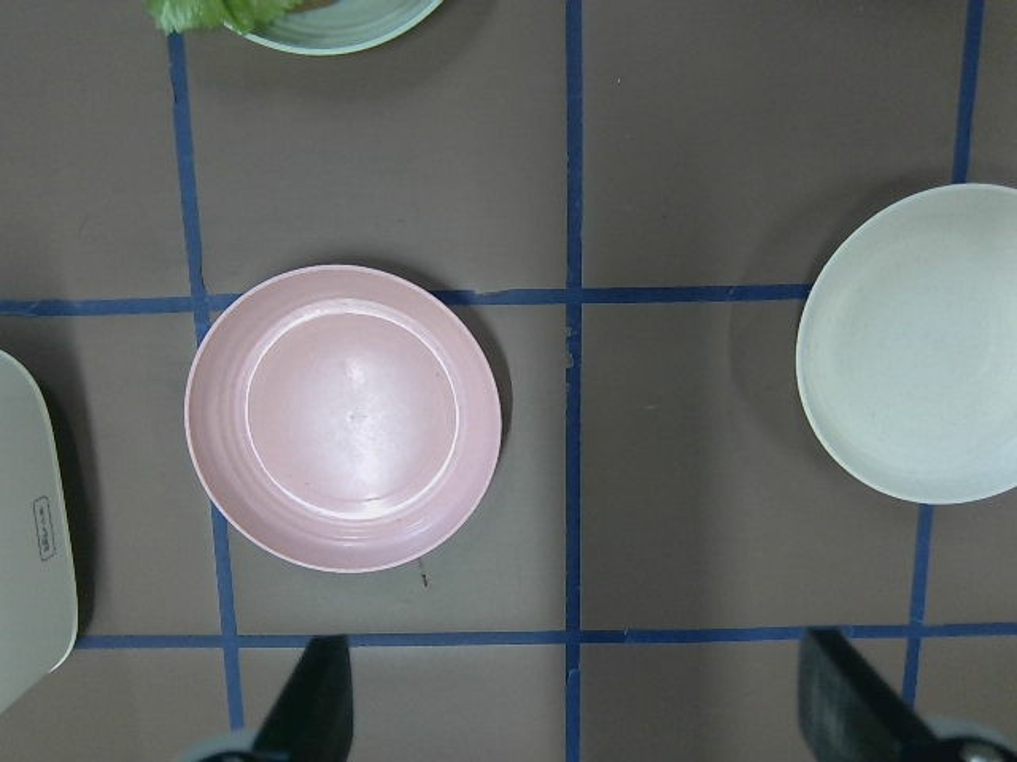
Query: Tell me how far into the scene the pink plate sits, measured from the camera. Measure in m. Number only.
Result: 0.493
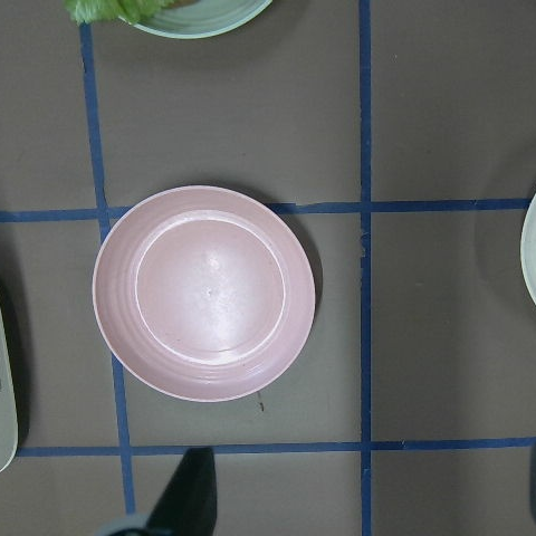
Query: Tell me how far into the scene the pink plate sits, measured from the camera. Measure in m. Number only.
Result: 0.494
